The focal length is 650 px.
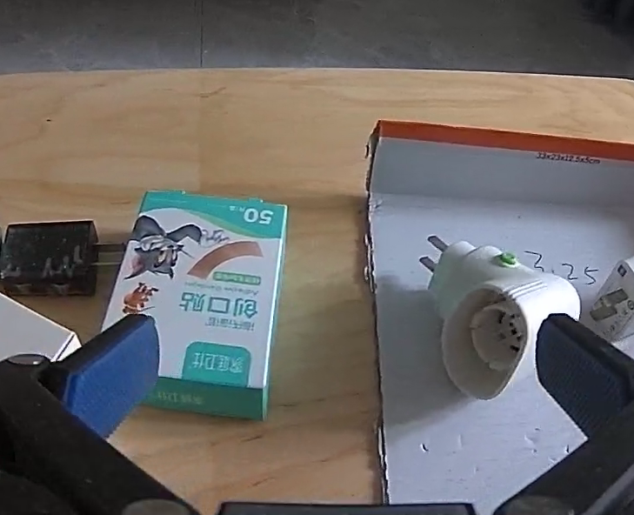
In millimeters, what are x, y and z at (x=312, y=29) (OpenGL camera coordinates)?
(-10, 421, -1154)

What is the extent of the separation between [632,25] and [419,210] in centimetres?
119.5

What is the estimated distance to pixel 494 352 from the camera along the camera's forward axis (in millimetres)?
259

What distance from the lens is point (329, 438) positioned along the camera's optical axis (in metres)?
0.26

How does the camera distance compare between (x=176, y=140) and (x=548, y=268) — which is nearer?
(x=548, y=268)

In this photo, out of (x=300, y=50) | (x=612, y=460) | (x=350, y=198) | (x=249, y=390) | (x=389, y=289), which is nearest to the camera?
(x=612, y=460)

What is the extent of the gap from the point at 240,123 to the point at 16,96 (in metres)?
0.15

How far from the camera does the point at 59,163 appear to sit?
0.35 metres

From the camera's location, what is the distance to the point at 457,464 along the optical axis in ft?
0.84

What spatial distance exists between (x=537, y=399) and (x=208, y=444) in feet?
0.47

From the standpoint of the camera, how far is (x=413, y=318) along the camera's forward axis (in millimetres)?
301

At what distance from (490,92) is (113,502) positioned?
415 mm

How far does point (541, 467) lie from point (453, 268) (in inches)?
3.75

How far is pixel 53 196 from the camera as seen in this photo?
0.34 meters

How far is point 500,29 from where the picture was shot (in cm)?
122.4

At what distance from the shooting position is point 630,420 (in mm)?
78

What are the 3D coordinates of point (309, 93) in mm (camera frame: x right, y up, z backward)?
(-5, 105, -410)

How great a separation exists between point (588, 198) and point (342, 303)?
157mm

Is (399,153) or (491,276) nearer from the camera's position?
(491,276)

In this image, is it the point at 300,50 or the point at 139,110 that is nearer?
the point at 139,110

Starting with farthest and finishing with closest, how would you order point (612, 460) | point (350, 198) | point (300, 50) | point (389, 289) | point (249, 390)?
point (300, 50) → point (350, 198) → point (389, 289) → point (249, 390) → point (612, 460)

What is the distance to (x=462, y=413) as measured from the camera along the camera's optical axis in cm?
27.2

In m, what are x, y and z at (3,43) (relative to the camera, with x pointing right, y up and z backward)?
(-0.586, 0.376, -1.057)
